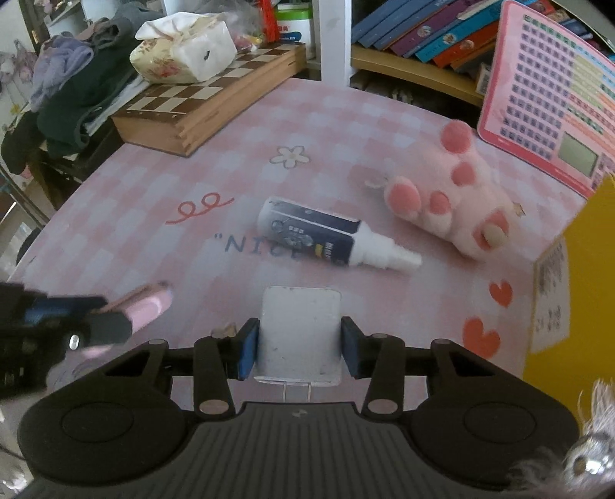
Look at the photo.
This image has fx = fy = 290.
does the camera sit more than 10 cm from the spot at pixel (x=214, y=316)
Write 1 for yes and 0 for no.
1
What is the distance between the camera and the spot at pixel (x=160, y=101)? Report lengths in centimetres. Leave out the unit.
28.5
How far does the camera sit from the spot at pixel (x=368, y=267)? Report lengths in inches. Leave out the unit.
8.1
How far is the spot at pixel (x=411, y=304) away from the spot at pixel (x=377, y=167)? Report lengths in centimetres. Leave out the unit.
14.2
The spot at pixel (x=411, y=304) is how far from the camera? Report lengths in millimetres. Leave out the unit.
187
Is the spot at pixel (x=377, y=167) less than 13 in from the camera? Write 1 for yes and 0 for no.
1
